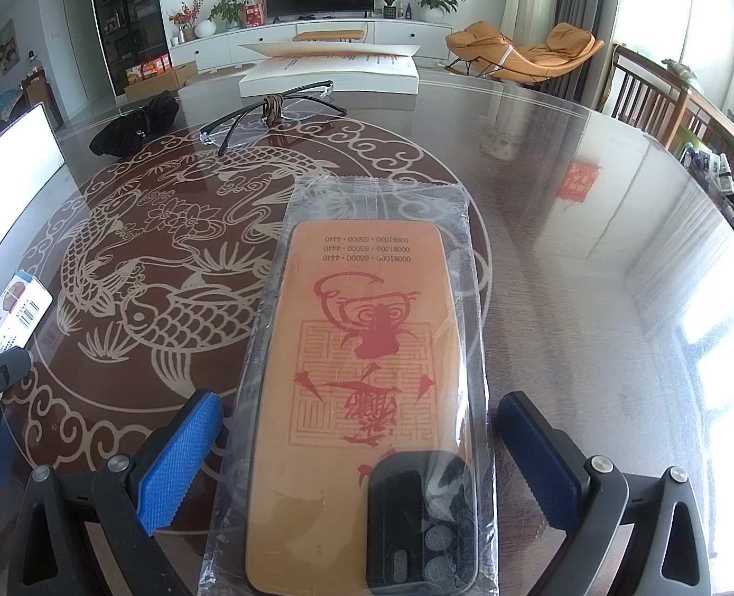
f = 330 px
For the surface at column 556, row 345 and the surface at column 576, row 253, whose distance to the camera is larger?
Looks like the surface at column 576, row 253.
What's the length of the vector from the surface at column 461, row 390 to the surface at column 355, row 282?
The distance is about 5.2 cm.
I need to know if the surface at column 461, row 390 is closer than 20 cm to the camera. (Y/N)
Y
